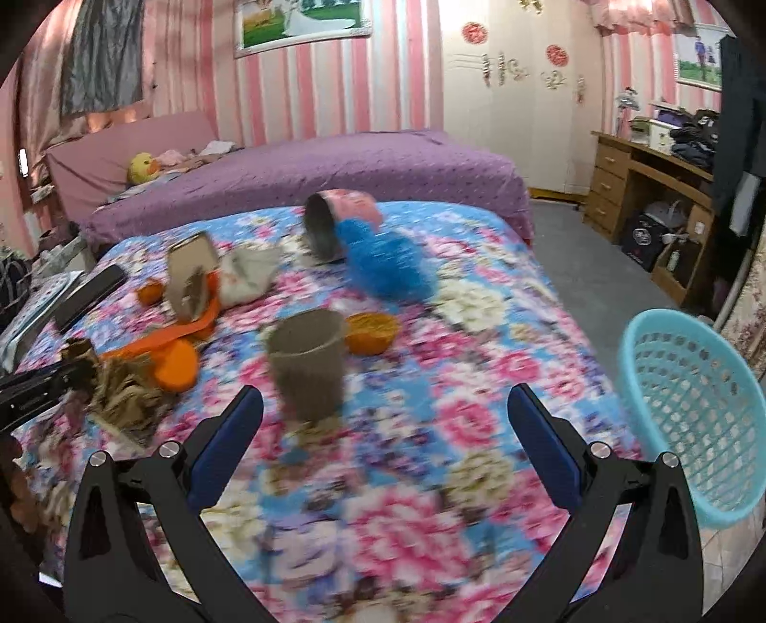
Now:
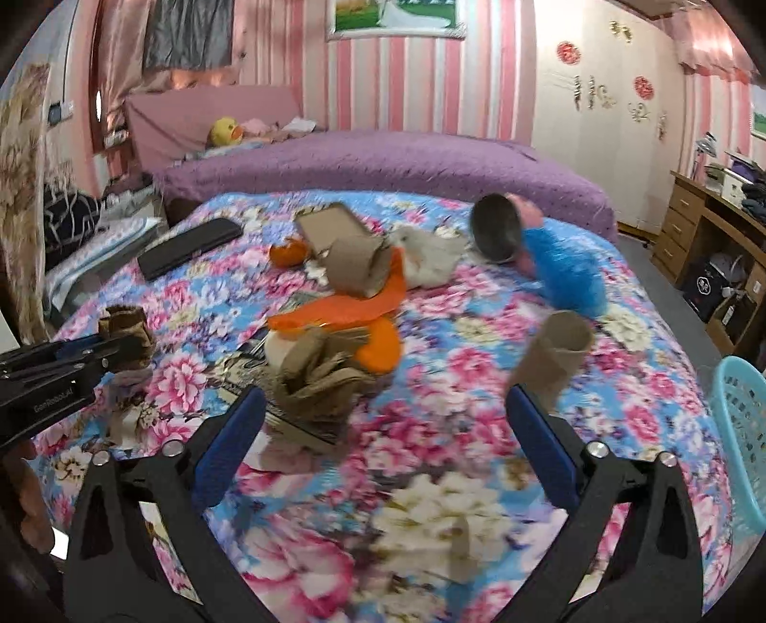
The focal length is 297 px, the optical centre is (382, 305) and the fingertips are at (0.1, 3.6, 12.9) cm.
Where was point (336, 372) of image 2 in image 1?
[124, 390]
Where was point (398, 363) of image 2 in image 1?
[199, 377]
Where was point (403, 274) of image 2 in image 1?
[218, 295]
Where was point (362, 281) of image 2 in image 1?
[184, 307]
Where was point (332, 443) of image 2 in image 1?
[145, 447]
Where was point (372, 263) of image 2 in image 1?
[195, 290]
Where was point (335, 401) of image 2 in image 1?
[129, 413]
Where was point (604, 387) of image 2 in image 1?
[416, 381]
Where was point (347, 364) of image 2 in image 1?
[134, 383]
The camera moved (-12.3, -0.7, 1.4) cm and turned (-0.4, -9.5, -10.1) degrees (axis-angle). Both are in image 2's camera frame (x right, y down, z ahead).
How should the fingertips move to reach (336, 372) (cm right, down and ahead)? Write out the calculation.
Same point in image 1: (124, 390)
Lens distortion: too large to triangulate
Depth by eye ~ 13.8 cm
Right of the camera = (x - centre x) * depth / focal length = (336 - 382) * 13.8 / 297 = -2.1 cm
Down from the camera = (y - centre y) * depth / focal length = (372 - 305) * 13.8 / 297 = 3.1 cm
From the fingertips = (right, down, depth) - fingertips = (-2.1, 3.1, 13.8) - (0.1, 3.6, 12.9) = (-2.2, -0.5, 0.9) cm
Between the fingers? maybe
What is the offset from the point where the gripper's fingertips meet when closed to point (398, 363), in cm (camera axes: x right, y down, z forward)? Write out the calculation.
Same point in image 1: (199, 377)
Lens distortion: too large to triangulate
Depth by eye ~ 18.6 cm
Right of the camera = (x - centre x) * depth / focal length = (398 - 382) * 18.6 / 297 = 1.0 cm
Down from the camera = (y - centre y) * depth / focal length = (363 - 305) * 18.6 / 297 = 3.6 cm
From the fingertips = (right, down, depth) - fingertips = (1.0, 3.6, 18.6) - (0.1, 3.6, 12.9) = (0.9, 0.0, 5.7) cm
Between the fingers? no
